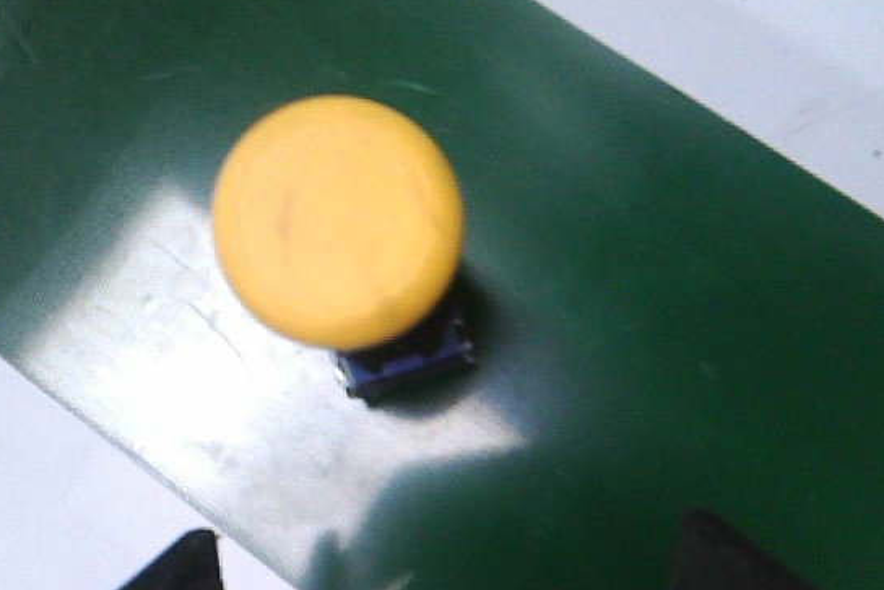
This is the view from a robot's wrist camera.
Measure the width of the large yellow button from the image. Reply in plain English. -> About 3.9 centimetres.
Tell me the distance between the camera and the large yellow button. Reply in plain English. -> Depth: 12.1 centimetres.
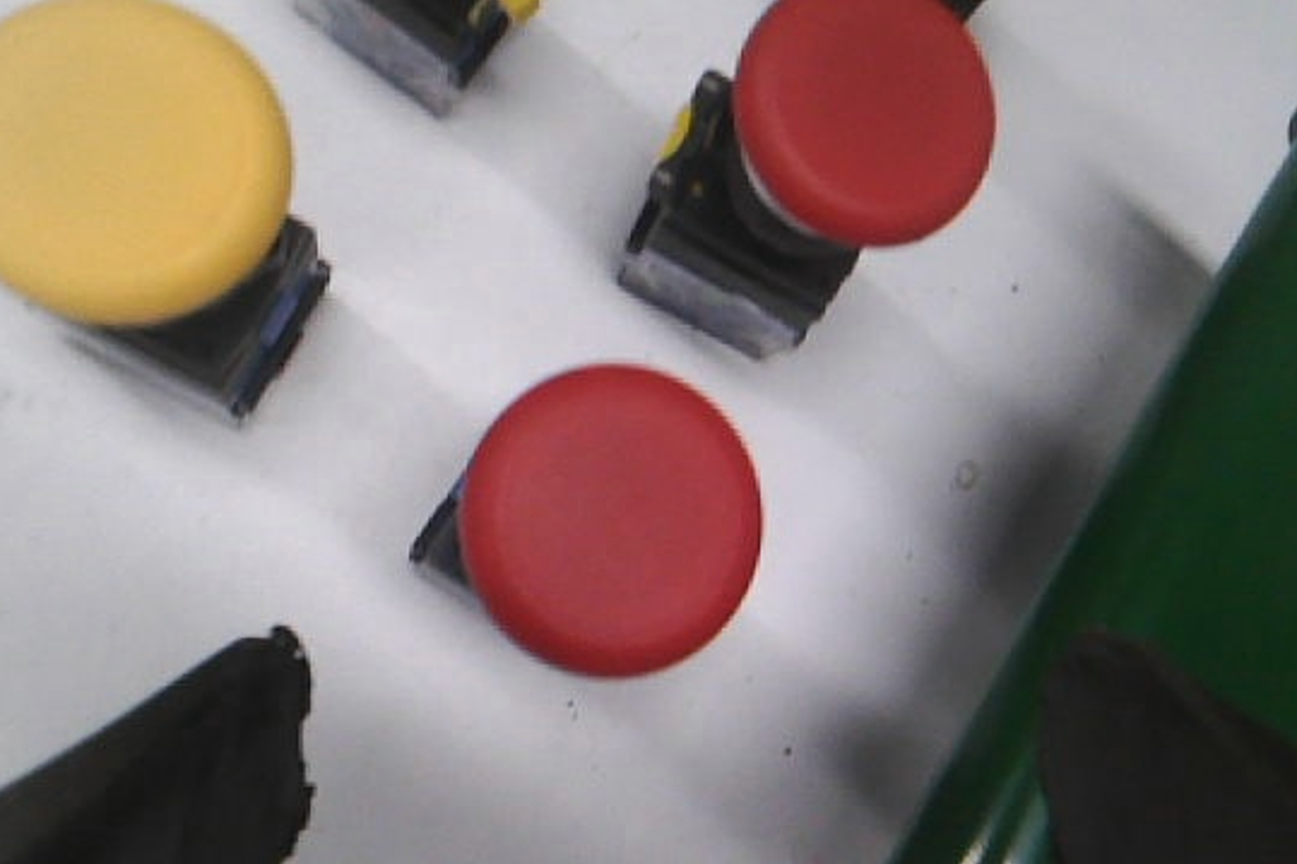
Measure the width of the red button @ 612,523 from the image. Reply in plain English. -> About 3.7 centimetres.
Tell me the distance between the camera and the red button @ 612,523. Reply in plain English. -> Depth: 14.4 centimetres.
